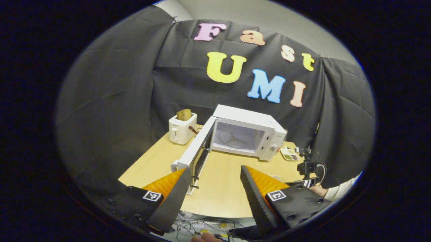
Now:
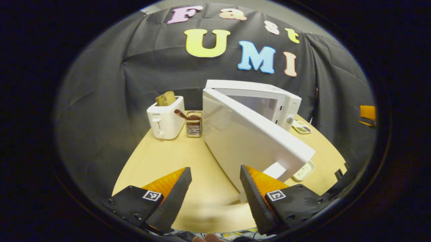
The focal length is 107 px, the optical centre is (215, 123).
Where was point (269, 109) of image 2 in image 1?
[259, 137]
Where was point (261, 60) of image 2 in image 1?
[269, 89]
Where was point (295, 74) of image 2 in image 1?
[300, 104]
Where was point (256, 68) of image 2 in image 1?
[263, 97]
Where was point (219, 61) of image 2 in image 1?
[233, 87]
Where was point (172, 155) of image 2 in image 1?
[179, 155]
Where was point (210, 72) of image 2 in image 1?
[224, 96]
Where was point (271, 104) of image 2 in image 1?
[261, 134]
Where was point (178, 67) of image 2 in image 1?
[198, 87]
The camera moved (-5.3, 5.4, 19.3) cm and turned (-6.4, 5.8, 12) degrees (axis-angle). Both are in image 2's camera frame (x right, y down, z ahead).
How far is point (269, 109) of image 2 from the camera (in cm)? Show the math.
Same point in image 1: (259, 137)
Lens distortion: too large to triangulate
Estimated depth ~ 50.2 cm
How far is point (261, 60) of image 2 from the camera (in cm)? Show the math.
Same point in image 1: (269, 89)
Lens distortion: too large to triangulate
Estimated depth ~ 73.2 cm
